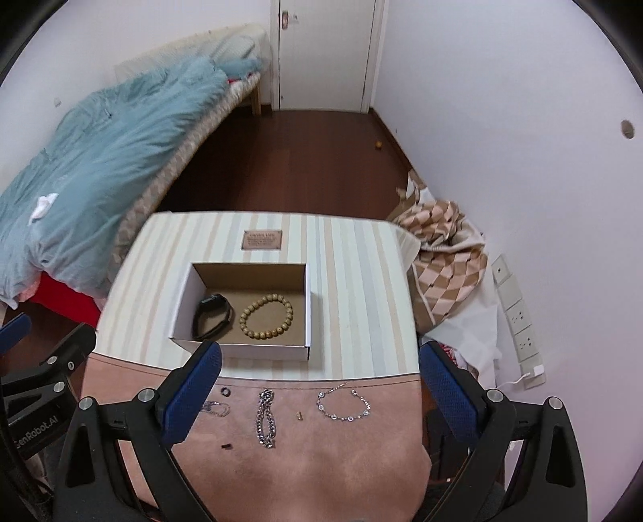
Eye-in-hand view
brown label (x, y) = (263, 240)
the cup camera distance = No cup in this image
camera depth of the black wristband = 360 millimetres
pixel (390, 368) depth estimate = 333 millimetres
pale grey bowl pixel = Not in frame
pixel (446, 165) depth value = 966 millimetres
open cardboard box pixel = (308, 305)
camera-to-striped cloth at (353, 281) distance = 414 millimetres
